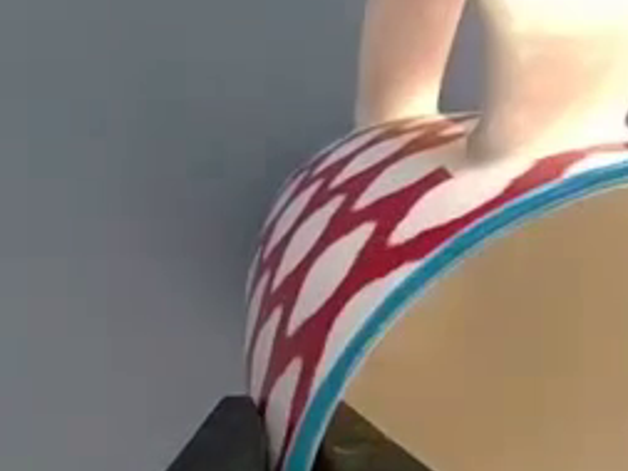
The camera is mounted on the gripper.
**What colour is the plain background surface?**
The background surface is grey.

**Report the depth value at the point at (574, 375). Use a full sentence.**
In camera coordinates, the point at (574, 375) has a depth of 0.119 meters.

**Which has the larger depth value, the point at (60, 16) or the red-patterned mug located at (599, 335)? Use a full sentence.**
Looking at the point at (60, 16) and the red-patterned mug located at (599, 335), the one further back is the point at (60, 16).

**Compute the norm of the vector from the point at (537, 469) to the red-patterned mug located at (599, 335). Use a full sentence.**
The actual distance between the point at (537, 469) and the red-patterned mug located at (599, 335) is close to 0.022 meters.

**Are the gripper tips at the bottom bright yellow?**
No, they're dark.

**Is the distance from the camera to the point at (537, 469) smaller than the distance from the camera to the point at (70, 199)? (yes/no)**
yes

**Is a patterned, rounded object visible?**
Yes, on the right.

